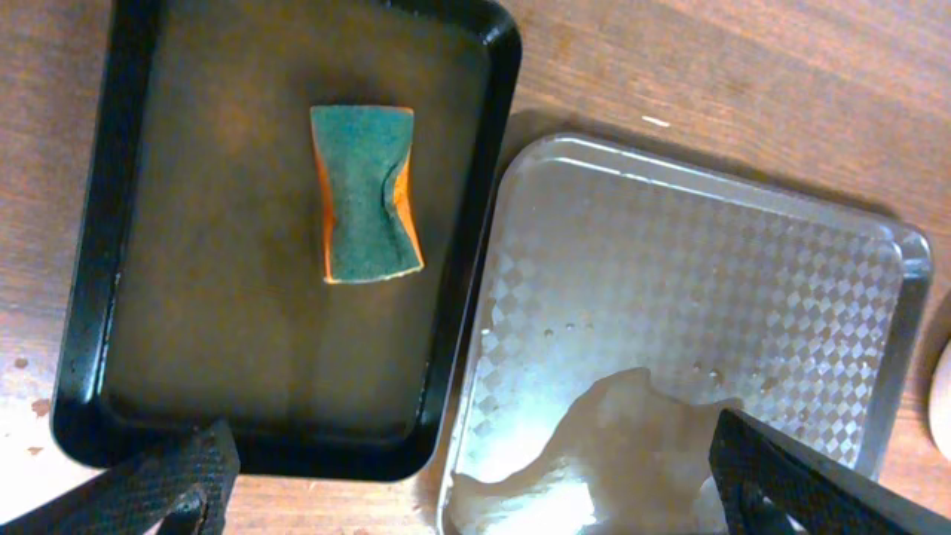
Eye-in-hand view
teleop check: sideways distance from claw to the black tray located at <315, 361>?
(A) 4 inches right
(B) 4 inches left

B

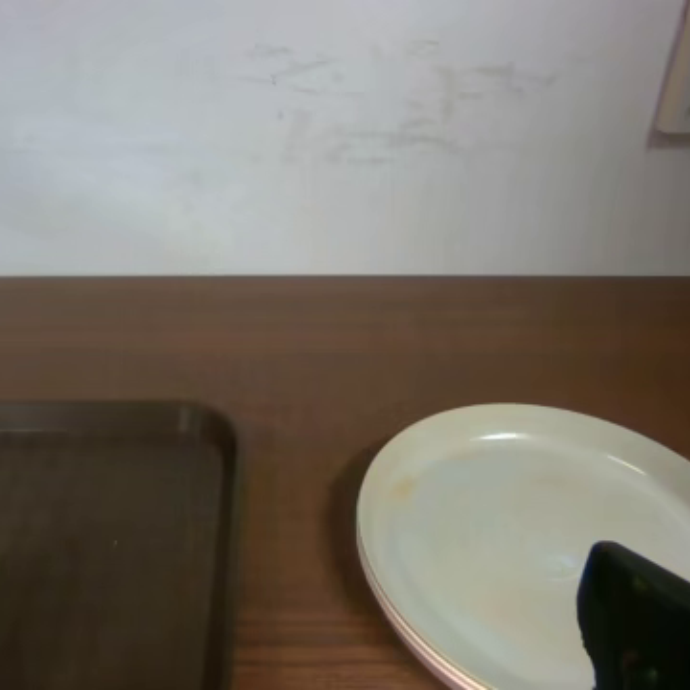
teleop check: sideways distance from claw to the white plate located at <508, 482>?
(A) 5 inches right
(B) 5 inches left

A

